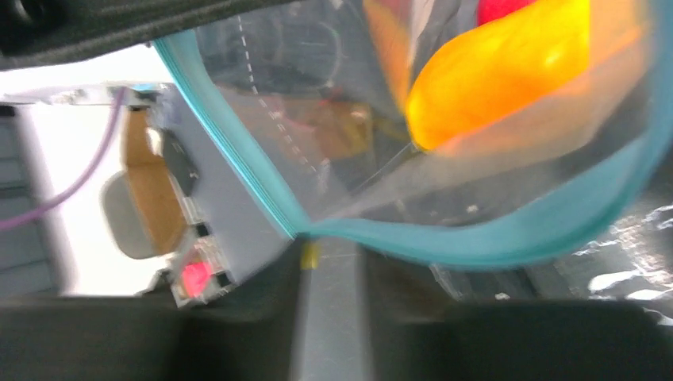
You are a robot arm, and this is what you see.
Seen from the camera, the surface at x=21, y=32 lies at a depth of 0.070 m.
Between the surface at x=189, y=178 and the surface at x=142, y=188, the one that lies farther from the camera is the surface at x=142, y=188.
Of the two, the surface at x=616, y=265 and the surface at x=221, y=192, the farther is the surface at x=221, y=192.
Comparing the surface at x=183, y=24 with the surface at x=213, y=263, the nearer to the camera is the surface at x=183, y=24.
